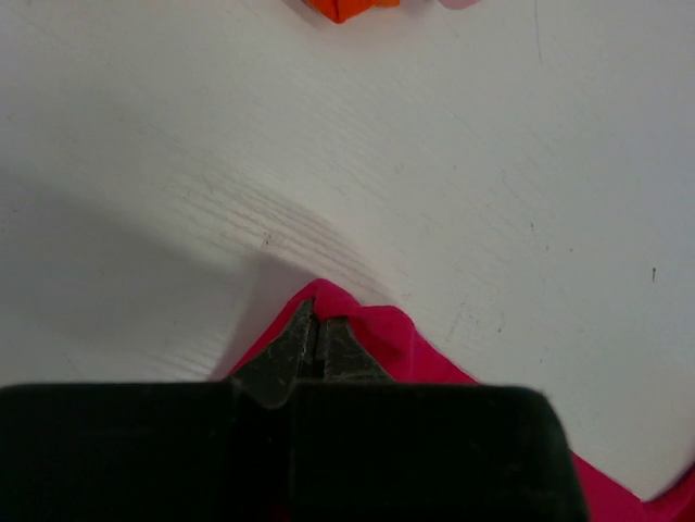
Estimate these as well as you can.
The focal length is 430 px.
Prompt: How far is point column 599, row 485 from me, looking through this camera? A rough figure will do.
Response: 12 in

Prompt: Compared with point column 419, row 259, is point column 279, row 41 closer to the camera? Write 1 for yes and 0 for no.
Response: 1

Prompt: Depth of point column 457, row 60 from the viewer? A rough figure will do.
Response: 8 in

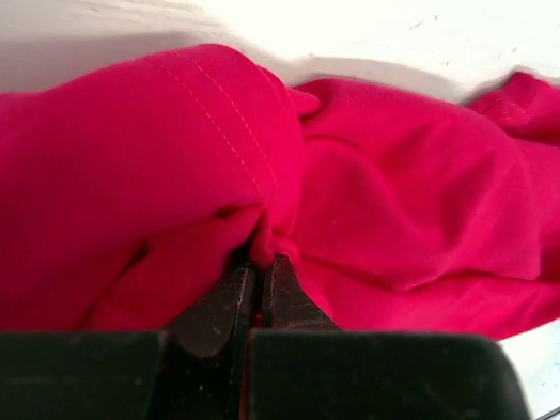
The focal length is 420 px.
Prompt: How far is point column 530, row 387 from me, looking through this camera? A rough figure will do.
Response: 20 in

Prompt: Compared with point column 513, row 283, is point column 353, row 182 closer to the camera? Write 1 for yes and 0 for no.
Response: 1

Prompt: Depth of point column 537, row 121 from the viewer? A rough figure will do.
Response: 9 in

